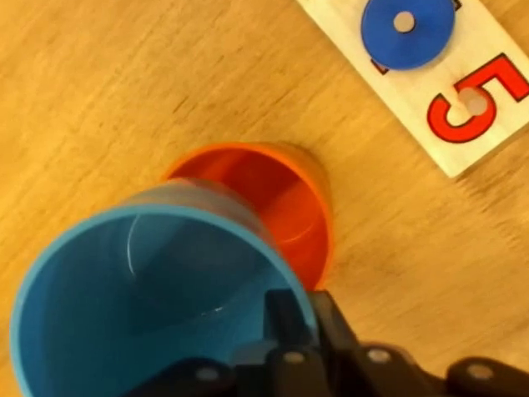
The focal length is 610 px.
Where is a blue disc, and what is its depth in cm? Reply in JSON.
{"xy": [387, 40], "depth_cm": 26.3}
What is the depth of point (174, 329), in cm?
22.9
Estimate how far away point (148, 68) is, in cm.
32.1
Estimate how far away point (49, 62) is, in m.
0.337
